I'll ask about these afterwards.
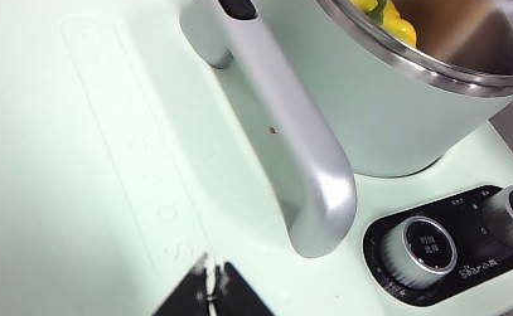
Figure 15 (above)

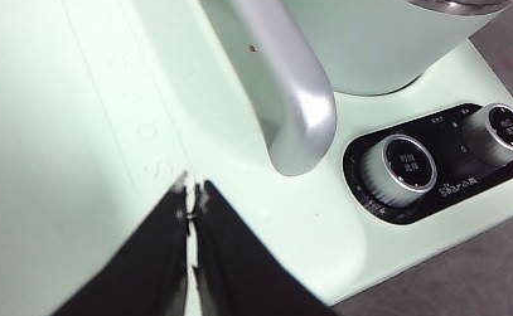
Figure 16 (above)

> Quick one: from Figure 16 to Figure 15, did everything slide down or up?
down
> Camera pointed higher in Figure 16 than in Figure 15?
no
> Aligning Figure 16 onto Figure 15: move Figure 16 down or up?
down
